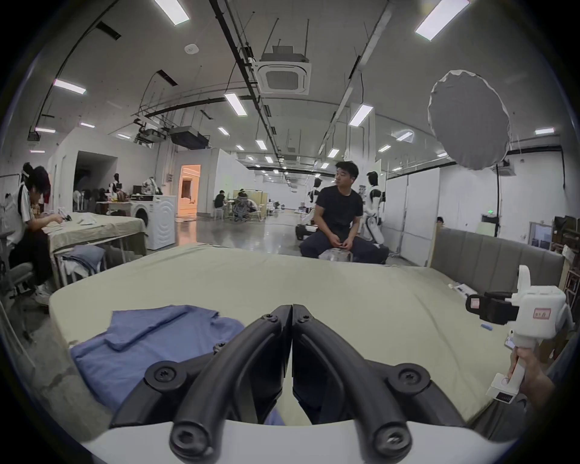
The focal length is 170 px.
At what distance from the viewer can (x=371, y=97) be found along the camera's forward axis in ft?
13.259

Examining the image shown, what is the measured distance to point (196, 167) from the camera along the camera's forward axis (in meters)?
6.288

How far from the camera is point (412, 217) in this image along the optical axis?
2.841m

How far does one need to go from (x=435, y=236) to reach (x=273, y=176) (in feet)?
22.625

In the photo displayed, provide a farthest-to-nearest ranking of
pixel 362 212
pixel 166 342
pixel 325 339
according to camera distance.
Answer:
pixel 362 212
pixel 166 342
pixel 325 339

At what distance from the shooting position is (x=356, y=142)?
5.498 metres

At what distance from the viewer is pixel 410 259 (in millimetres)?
2813

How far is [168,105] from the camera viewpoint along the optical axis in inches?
142.42

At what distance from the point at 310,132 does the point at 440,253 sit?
728.1cm

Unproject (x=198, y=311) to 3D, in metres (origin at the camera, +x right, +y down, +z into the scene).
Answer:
(-0.280, 0.240, 0.437)

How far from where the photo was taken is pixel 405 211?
10.151 ft

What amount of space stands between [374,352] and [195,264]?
87.4 centimetres

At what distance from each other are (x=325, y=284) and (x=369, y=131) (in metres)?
6.678

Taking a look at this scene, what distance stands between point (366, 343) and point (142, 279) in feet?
2.777

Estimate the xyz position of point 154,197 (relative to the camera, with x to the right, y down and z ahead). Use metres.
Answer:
(-1.943, -0.512, 1.919)

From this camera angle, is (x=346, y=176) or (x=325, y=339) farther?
(x=346, y=176)

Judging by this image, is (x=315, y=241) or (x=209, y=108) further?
(x=209, y=108)

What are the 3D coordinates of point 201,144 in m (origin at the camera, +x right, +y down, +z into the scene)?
(-3.613, -3.622, 5.808)

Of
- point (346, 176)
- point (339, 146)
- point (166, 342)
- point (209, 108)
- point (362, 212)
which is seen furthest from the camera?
point (339, 146)

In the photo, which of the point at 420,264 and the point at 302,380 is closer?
the point at 302,380

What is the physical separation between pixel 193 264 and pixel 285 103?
655.0 centimetres

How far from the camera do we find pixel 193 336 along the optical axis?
337mm

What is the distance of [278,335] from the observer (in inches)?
3.15
